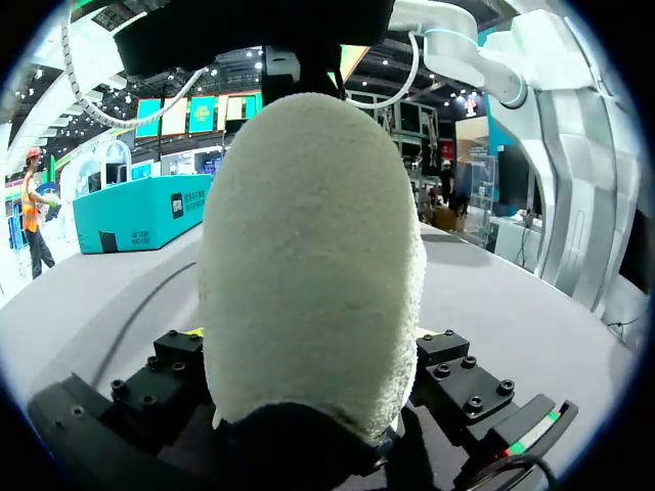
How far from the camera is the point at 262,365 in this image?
4.5cm

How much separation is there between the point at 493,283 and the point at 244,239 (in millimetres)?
292

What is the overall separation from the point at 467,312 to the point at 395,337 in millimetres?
173

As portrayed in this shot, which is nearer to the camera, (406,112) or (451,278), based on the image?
(451,278)

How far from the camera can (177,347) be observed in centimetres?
6.5

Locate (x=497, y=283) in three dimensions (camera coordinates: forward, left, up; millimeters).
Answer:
(205, -230, -52)

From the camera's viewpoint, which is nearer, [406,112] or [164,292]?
[164,292]

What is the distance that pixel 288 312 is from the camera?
45 millimetres

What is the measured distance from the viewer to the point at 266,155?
0.05 meters

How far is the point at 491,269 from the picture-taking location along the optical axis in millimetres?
247

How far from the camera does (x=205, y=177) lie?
57.7cm

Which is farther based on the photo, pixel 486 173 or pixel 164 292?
pixel 486 173

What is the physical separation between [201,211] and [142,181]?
273 mm

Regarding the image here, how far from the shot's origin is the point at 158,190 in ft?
1.07

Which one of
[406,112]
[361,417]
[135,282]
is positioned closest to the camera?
[361,417]

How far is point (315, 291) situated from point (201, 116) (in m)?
5.37

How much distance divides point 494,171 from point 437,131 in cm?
120.9

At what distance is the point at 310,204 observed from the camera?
0.160ft

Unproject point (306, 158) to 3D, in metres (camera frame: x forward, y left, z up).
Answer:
(0.049, 0.003, 0.021)

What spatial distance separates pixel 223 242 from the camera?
50mm

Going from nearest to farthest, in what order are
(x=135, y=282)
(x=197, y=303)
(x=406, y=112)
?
1. (x=197, y=303)
2. (x=135, y=282)
3. (x=406, y=112)

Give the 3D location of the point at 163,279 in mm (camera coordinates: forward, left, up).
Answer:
(228, 204, -47)

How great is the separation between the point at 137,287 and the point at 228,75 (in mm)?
5638
